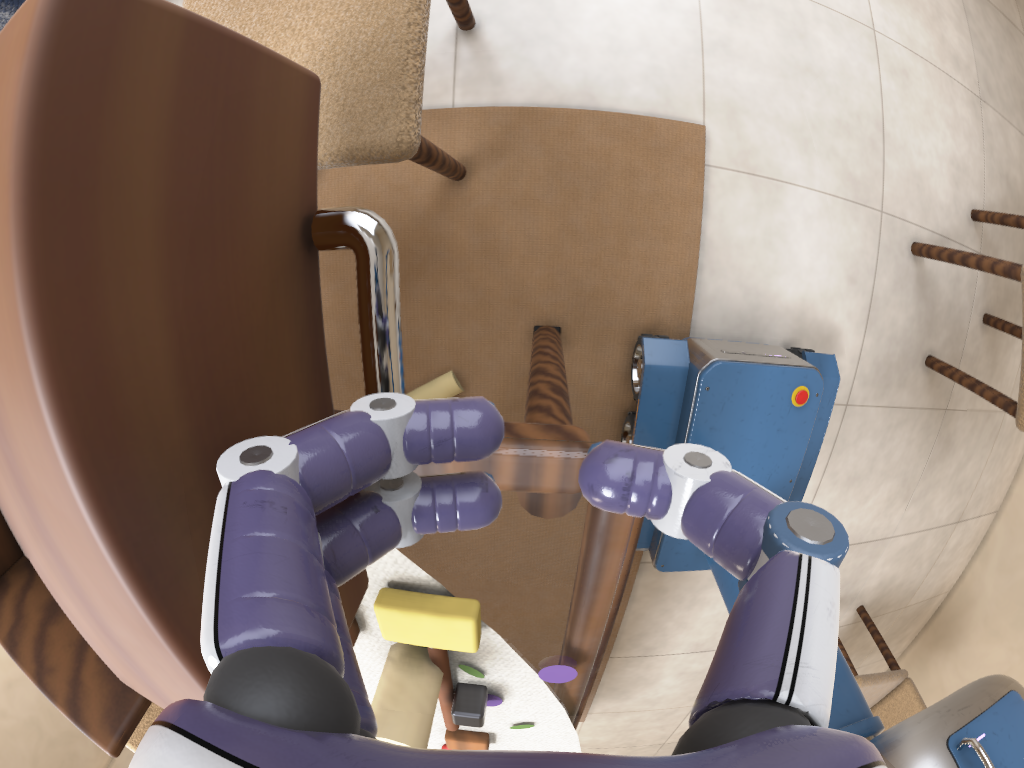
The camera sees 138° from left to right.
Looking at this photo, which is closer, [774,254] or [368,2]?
[368,2]

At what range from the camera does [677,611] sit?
137.7 cm

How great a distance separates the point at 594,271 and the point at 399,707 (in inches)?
35.97

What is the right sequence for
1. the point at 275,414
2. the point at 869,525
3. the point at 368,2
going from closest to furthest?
the point at 275,414 → the point at 368,2 → the point at 869,525

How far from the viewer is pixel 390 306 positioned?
14.1cm

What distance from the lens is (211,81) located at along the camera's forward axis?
0.07 metres

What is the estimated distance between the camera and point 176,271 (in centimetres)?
7.6

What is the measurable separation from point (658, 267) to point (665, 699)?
2.06m

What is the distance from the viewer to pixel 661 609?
1374 mm

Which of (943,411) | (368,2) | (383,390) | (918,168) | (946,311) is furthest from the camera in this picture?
(943,411)

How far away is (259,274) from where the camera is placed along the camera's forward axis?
0.362 ft

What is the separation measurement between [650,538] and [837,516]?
867 millimetres

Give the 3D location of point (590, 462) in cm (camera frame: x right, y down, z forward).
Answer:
(2.0, 2.0, 10.4)

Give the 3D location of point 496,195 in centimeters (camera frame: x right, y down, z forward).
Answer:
(-3.6, -43.3, 91.1)

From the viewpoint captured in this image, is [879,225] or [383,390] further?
[879,225]

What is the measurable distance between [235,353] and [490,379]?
3.194ft

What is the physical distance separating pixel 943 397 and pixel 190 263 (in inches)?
74.73

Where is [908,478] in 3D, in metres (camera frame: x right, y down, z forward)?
(1.542, 0.367, 1.113)

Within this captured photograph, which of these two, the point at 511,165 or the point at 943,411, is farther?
the point at 943,411

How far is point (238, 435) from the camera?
0.345ft

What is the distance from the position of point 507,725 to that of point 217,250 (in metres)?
0.67

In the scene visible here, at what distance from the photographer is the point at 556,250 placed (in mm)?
948

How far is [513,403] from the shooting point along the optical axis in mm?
1095
